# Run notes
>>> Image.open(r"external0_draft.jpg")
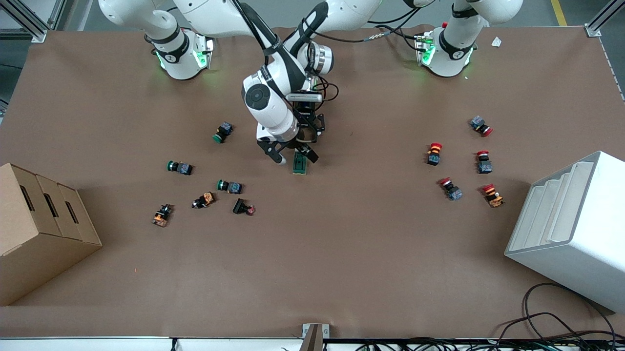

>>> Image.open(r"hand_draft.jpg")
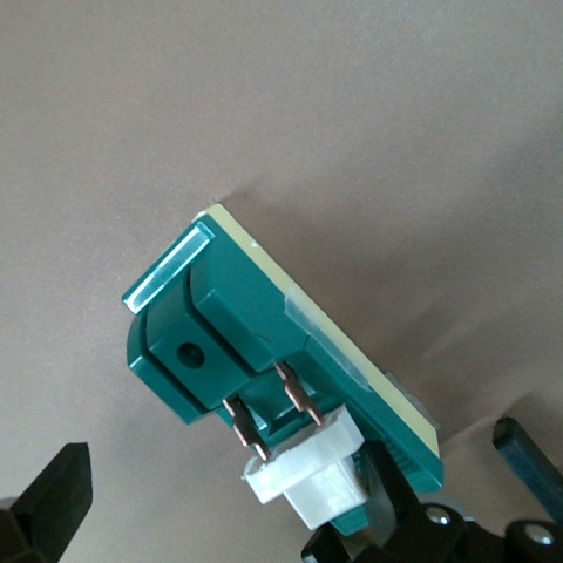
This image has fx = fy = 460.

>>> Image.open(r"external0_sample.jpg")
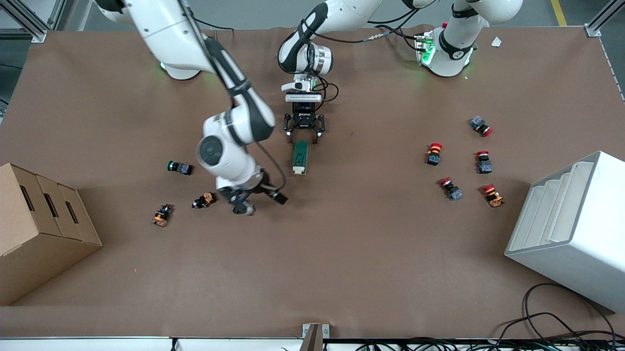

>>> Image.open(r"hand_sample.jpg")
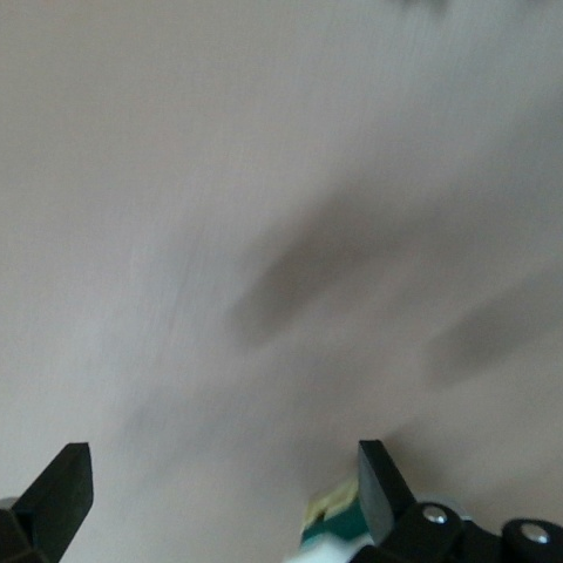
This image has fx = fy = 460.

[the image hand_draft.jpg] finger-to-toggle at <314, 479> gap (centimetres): 4.0
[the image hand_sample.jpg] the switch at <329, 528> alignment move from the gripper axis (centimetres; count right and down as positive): [4.2, 4.4]
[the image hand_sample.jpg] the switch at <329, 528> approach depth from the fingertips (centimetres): 1.8
